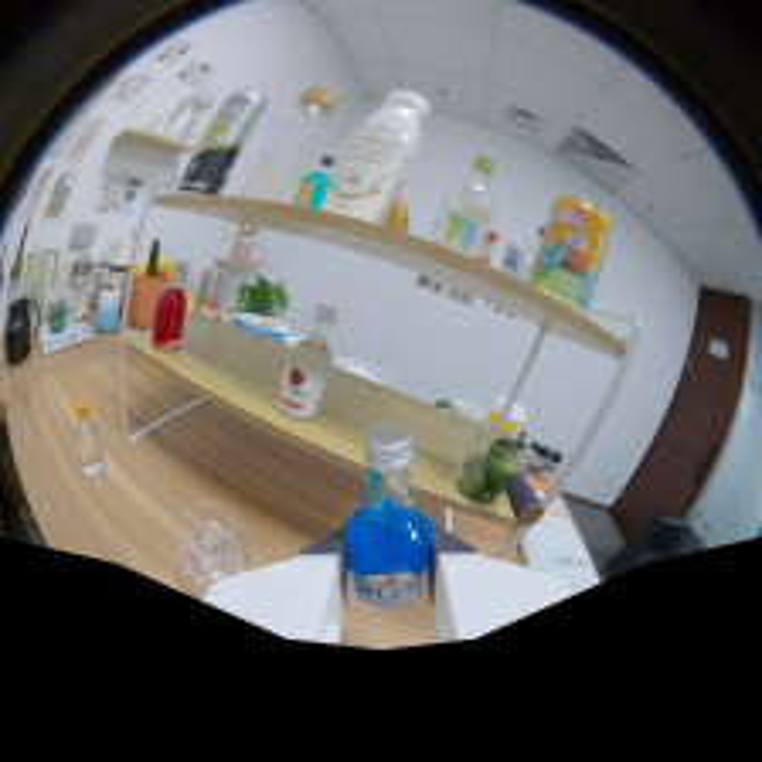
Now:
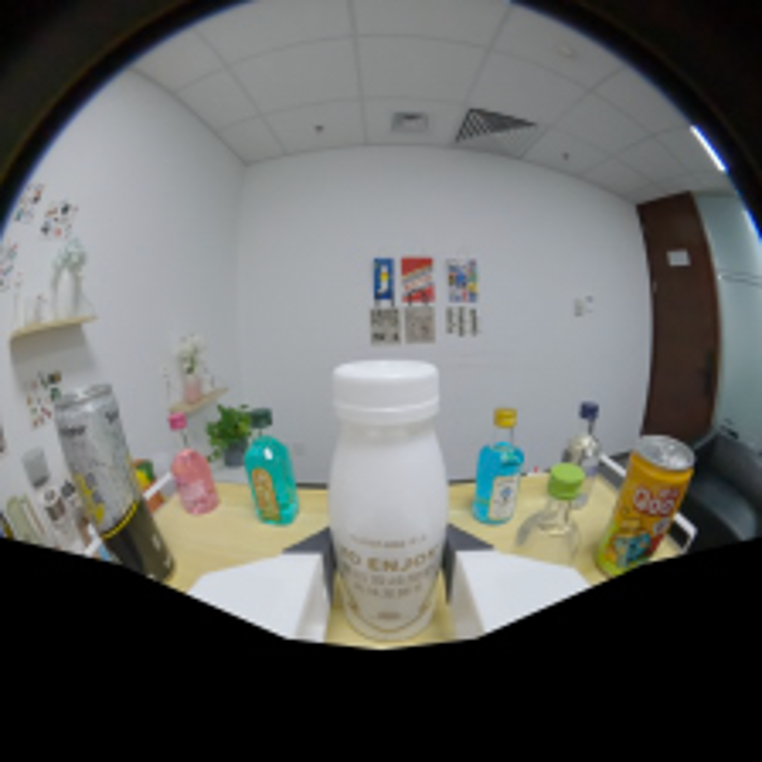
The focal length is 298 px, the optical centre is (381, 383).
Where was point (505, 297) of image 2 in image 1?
hidden
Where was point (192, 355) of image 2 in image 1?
[256, 224]
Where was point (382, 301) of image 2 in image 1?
hidden
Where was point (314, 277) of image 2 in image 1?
hidden
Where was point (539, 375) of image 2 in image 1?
[551, 383]
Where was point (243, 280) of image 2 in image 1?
hidden
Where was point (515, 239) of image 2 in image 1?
hidden
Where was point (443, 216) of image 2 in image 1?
[523, 206]
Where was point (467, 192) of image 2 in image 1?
[552, 196]
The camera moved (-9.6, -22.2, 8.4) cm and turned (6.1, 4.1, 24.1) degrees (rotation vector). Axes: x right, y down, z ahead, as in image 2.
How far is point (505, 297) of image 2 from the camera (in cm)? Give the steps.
Same point in image 1: hidden, so can't triangulate
Depth ≈ 183.7 cm
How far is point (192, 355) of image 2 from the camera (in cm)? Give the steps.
Same point in image 1: (256, 224)
Lens distortion: too large to triangulate
Depth ≈ 116.3 cm
